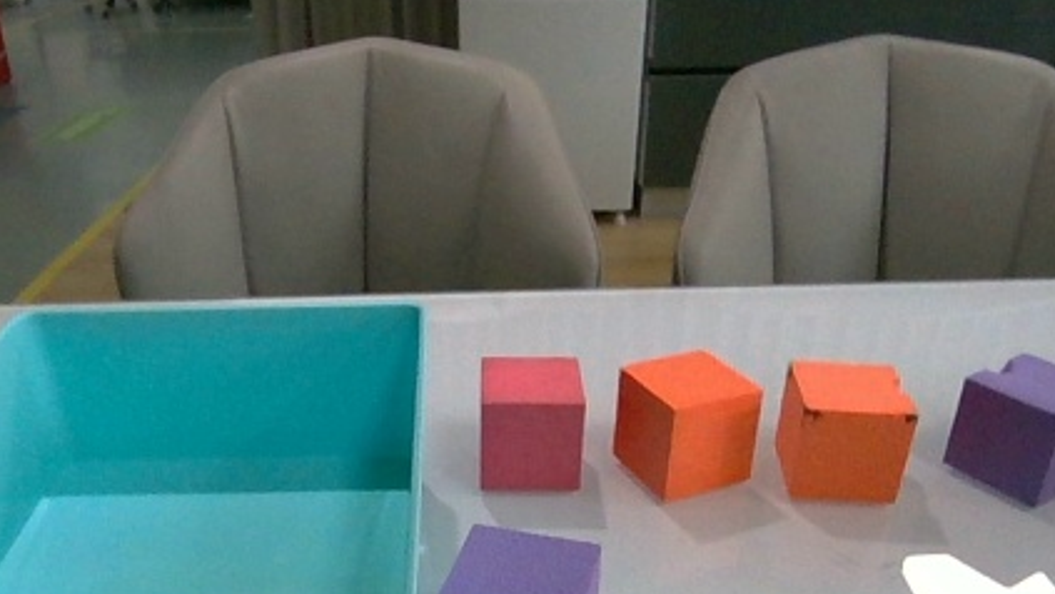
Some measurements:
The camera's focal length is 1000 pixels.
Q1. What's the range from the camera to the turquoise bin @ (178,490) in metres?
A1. About 0.597 metres from the camera.

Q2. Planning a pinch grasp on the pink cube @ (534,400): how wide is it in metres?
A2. 0.056 metres or so.

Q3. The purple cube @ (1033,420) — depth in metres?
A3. I'd estimate 0.540 metres.

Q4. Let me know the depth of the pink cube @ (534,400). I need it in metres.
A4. Somewhere near 0.560 metres.

